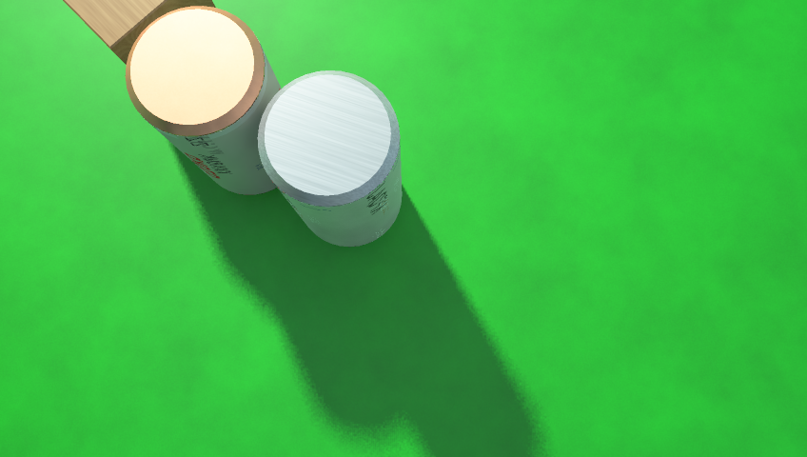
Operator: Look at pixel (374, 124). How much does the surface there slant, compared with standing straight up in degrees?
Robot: 90 degrees
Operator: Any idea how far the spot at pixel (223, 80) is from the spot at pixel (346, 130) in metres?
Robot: 0.063 m
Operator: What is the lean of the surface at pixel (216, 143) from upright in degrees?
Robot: 0 degrees
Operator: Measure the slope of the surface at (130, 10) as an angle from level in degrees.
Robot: 0 degrees
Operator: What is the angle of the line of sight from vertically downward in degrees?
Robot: 11 degrees
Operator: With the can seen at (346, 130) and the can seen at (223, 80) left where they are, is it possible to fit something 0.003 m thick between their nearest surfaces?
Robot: Yes
